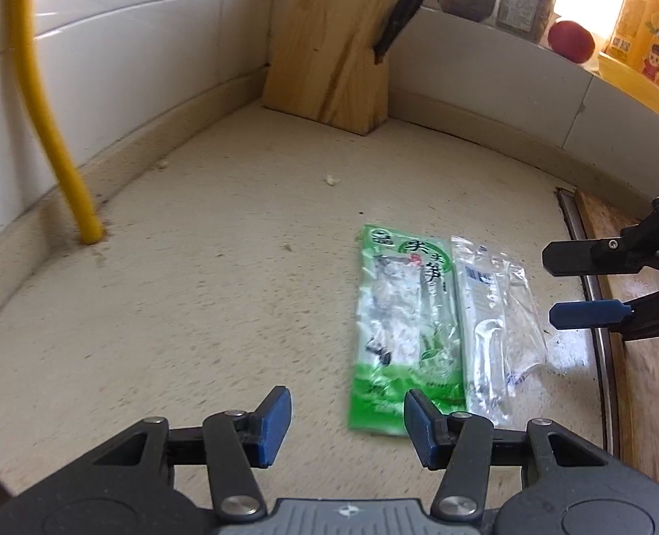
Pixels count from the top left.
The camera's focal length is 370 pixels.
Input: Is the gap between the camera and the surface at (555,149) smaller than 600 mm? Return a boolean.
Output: true
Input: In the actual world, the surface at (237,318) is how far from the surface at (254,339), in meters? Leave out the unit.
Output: 0.019
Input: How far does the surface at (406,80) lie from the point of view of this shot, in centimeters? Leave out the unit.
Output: 45.7
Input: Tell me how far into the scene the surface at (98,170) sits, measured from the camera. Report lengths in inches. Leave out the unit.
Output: 10.7
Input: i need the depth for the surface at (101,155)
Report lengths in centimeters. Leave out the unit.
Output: 27.7
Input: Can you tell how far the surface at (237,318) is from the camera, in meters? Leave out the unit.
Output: 0.219
